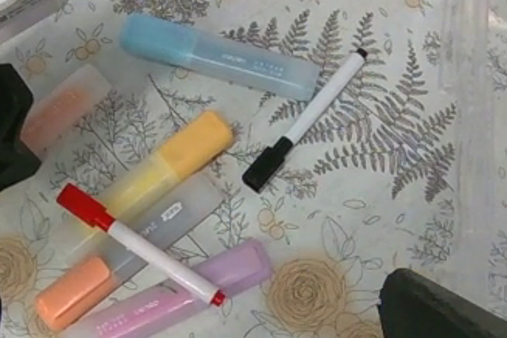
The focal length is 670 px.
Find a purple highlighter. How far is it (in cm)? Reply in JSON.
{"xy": [120, 326], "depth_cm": 35.4}
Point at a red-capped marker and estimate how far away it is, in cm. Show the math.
Position in the image: (82, 206)
Opposite edges: (61, 190), (220, 304)
Size in pixels = √((220 − 61)² + (304 − 190)²) = 196 px
Actual size ≈ 10.5 cm
Distance from the camera = focal length × actual size / size in pixels = 670 × 10.5 / 196 = 35.9 cm
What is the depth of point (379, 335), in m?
0.36
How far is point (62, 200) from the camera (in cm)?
36.2
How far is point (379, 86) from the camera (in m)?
0.39
